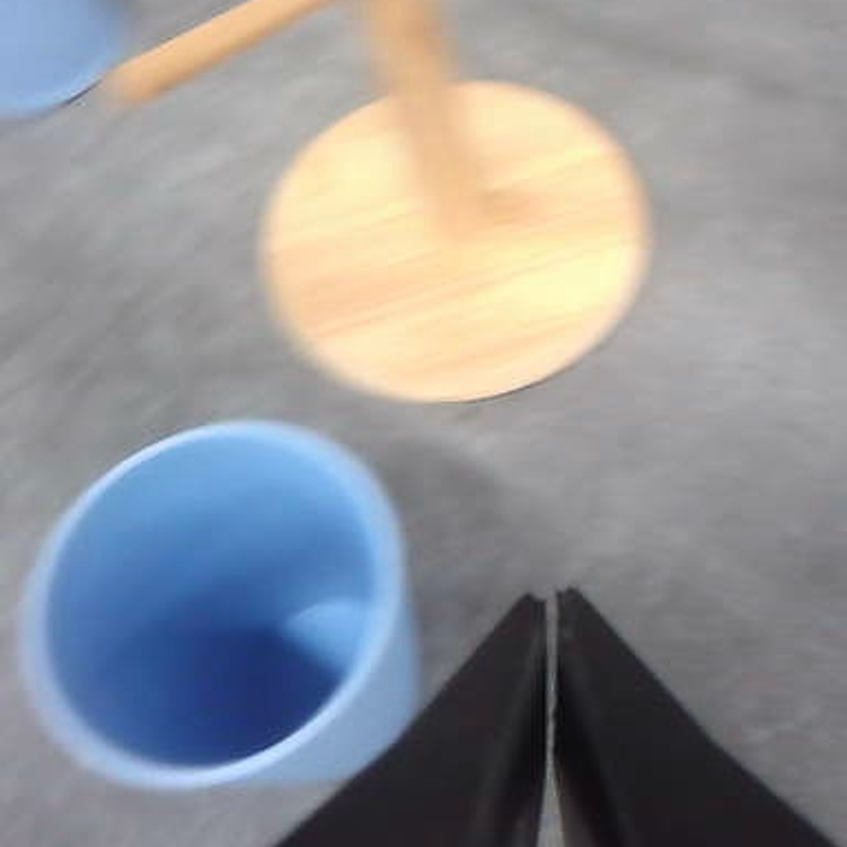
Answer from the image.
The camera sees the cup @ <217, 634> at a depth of 29.7 centimetres.
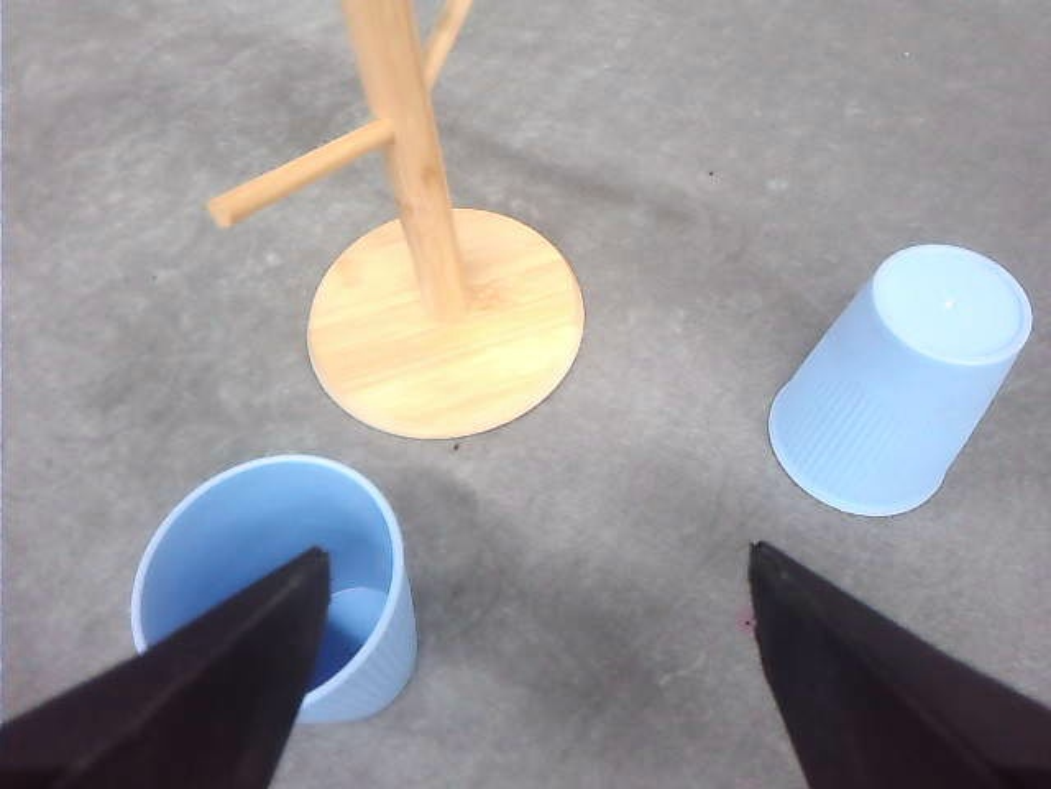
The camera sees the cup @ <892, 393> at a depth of 28.5 centimetres.
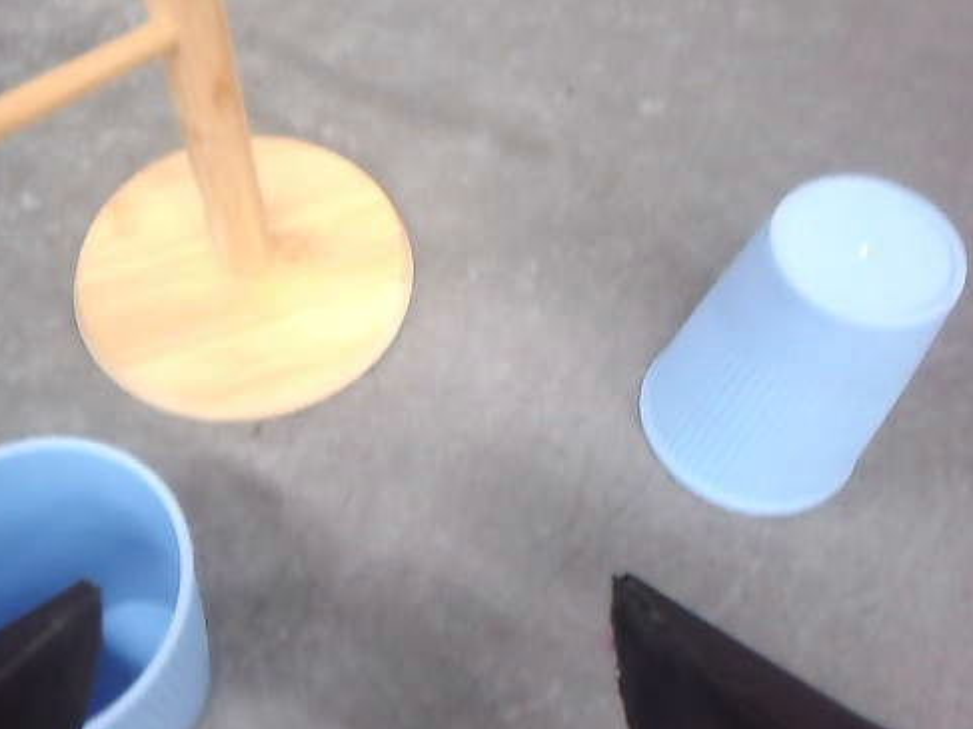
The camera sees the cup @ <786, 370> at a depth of 28.6 centimetres.
